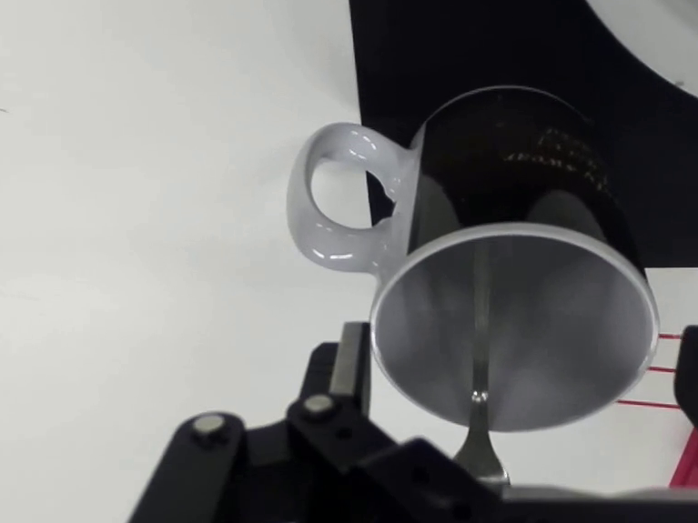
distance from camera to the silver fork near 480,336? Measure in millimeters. 220 millimetres.
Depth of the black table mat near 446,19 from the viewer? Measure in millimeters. 231 millimetres.
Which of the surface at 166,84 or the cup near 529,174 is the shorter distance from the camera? The cup near 529,174.
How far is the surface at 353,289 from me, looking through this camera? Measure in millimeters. 319 millimetres.
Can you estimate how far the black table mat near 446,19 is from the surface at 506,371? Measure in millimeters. 132 millimetres.
